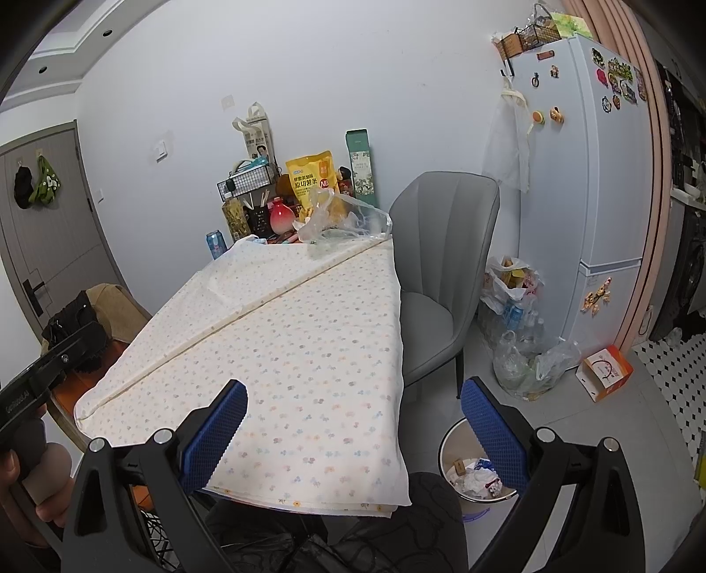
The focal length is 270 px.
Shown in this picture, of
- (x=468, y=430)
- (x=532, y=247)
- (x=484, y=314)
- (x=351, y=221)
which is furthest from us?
(x=484, y=314)

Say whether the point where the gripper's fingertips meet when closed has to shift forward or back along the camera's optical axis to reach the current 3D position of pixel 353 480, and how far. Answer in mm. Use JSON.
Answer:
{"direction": "forward", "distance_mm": 112}

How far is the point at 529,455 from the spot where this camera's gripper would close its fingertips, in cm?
8.8

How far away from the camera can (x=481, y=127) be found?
0.949 m

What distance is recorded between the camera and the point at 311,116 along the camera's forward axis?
38.89 inches

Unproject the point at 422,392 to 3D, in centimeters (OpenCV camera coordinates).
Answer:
(31.6, 41.2, 116.3)

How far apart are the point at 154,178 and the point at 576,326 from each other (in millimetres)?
2246

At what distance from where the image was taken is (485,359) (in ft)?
4.008

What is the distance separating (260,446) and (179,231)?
1482 millimetres

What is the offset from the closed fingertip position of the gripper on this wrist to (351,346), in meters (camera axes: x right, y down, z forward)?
(-0.004, 0.033, 0.293)

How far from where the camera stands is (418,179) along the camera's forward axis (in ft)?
3.059

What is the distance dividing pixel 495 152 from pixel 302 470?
1.345 metres

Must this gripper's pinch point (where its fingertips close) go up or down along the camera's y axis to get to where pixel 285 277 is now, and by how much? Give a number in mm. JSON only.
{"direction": "up", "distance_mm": 100}

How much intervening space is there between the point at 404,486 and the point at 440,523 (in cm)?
15.6

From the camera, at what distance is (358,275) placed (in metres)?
0.619

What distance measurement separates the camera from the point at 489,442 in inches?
3.18

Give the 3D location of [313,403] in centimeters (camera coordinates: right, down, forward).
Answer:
(-5.3, 13.5, 34.1)

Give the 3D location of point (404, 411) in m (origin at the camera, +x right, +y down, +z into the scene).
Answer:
(0.223, 0.476, 1.101)

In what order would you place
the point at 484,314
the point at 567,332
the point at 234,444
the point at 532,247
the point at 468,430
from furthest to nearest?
the point at 484,314, the point at 532,247, the point at 567,332, the point at 468,430, the point at 234,444

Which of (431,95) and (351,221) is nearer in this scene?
(351,221)

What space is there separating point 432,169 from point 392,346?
0.998 metres

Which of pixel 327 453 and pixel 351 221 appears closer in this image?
pixel 327 453

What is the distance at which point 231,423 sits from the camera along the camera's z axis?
91mm

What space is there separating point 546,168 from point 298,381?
1159 mm

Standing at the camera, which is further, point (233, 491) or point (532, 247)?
point (532, 247)

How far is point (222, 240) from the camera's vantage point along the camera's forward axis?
0.923 meters

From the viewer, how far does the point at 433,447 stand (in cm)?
92.4
